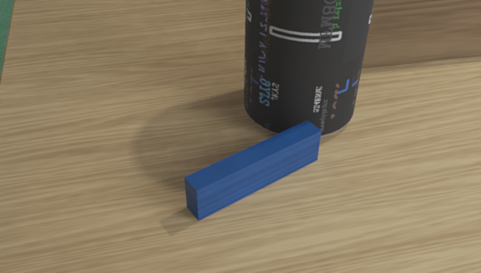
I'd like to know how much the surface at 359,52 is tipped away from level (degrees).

90 degrees

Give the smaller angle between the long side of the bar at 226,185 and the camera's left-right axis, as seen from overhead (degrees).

36 degrees

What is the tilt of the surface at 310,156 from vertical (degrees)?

0 degrees

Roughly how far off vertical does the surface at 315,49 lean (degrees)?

0 degrees

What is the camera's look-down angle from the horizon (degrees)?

39 degrees

